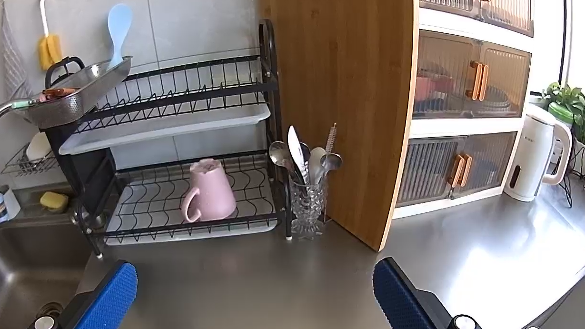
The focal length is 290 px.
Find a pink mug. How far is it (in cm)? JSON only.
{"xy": [211, 200], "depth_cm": 55.1}
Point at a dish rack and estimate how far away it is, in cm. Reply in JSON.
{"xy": [224, 93], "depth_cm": 39.9}
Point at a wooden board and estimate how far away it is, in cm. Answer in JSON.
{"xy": [346, 15], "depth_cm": 37.3}
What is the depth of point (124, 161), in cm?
72.2
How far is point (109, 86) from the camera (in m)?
0.459
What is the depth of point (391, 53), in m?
0.340
